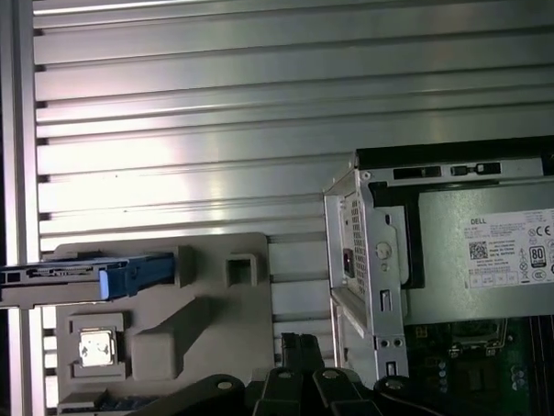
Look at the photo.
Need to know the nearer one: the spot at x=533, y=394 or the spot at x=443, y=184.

spot at x=443, y=184

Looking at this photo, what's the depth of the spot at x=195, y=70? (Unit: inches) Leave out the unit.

15.1

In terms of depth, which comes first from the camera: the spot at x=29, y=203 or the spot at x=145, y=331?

spot at x=145, y=331

